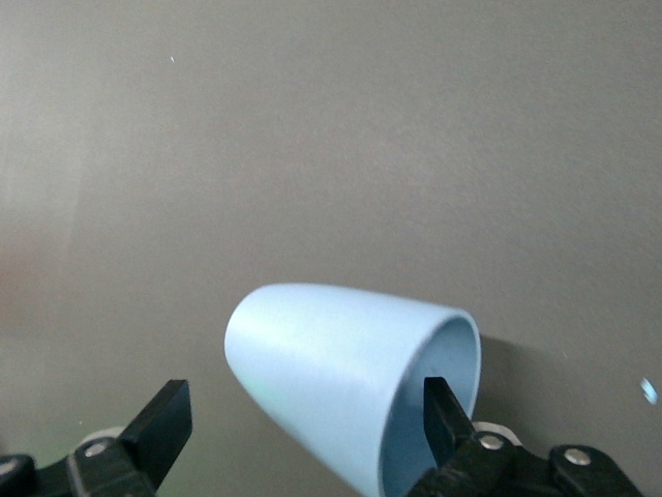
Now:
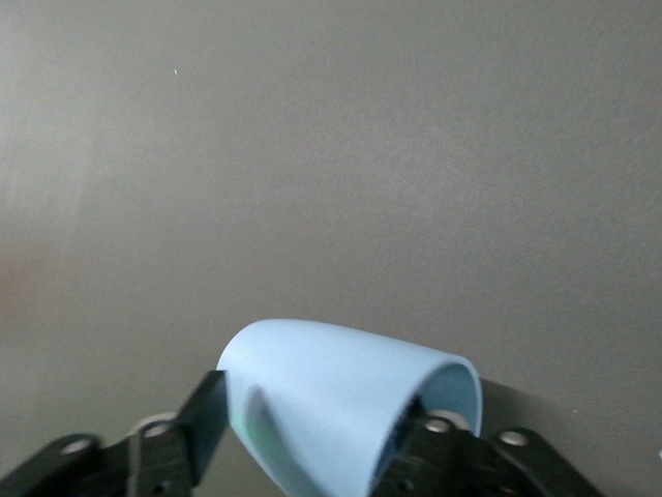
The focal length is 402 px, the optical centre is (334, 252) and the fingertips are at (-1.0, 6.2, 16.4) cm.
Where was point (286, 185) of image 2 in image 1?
[285, 163]
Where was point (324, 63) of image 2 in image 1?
[319, 44]
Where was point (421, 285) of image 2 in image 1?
[419, 249]
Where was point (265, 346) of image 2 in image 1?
[273, 307]
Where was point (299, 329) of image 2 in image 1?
[304, 291]
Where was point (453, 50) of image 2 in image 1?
[444, 25]
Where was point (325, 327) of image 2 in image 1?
[329, 289]
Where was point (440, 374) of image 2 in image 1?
[442, 329]
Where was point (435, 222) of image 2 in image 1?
[431, 188]
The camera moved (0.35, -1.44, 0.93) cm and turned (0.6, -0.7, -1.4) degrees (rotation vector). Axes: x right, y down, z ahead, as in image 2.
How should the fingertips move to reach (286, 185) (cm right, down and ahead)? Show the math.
Same point in image 1: (285, 163)
Lens distortion: small
Without the rotation = (285, 163) rotated by (-0.6, 0.7, 1.4) degrees = (292, 166)
Disparity in y = 166 - 185 = -19 px
Pixels from centre = 166 - 252 = -86 px
Depth = (focal length * move down - pixels from centre * move ahead) / disparity = (402 * (-1.44) - (-86) * 0.93) / (-19) = (-578.88 - (-79.98)) / (-19) = -498.9 / (-19) = 26.3 cm
Right of the camera = (x - centre x) * depth / focal length = (286 - 334) * 26.3 / 402 = -3.1 cm
Down from the camera = (y - centre y) * depth / focal length = (185 - 252) * 26.3 / 402 = -4.4 cm
Offset = (right, down, depth) - fingertips = (-3.1, -4.4, 26.3) - (-1.0, 6.2, 16.4) = (-2.1, -10.6, 9.9) cm
Between the fingers? no
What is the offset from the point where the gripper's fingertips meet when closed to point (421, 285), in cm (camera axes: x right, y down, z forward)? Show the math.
Same point in image 1: (419, 249)
Lens distortion: small
Without the rotation = (419, 249) rotated by (-0.6, 0.7, 1.4) degrees = (424, 255)
Disparity in y = 255 - 285 = -30 px
Pixels from centre = 255 - 252 = 3 px
Depth = (focal length * move down - pixels from centre * move ahead) / disparity = (402 * (-1.44) - 3 * 0.93) / (-30) = (-578.88 - 2.79) / (-30) = -581.67 / (-30) = 19.4 cm
Right of the camera = (x - centre x) * depth / focal length = (421 - 334) * 19.4 / 402 = 4.2 cm
Down from the camera = (y - centre y) * depth / focal length = (285 - 252) * 19.4 / 402 = 1.6 cm
Offset = (right, down, depth) - fingertips = (4.2, 1.6, 19.4) - (-1.0, 6.2, 16.4) = (5.2, -4.6, 3.0) cm
Between the fingers? no
